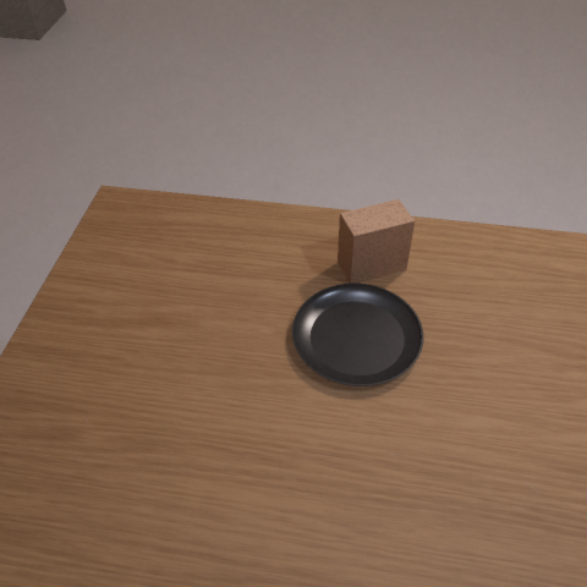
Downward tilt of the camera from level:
48 deg
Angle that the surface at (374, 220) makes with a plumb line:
90 deg
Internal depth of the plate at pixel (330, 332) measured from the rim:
0.011 m
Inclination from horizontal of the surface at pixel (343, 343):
0 deg
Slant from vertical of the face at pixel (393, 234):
0 deg
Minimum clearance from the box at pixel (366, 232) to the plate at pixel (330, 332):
0.008 m
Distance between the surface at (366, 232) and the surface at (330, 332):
0.126 m
